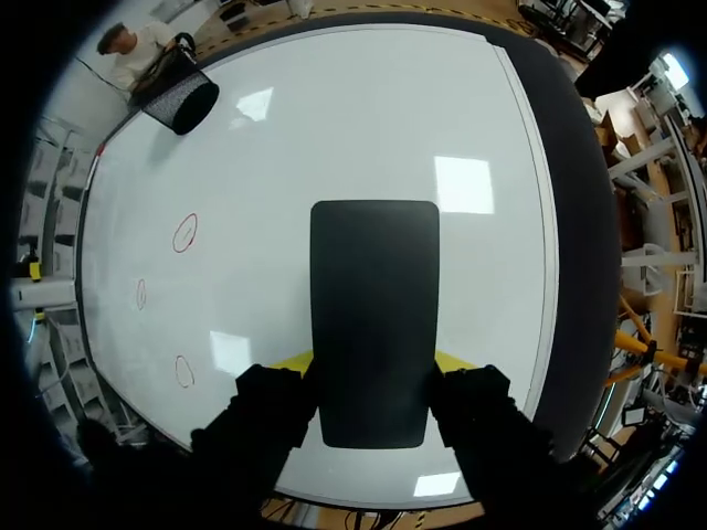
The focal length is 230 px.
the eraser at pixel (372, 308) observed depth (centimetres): 9
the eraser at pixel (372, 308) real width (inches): 2
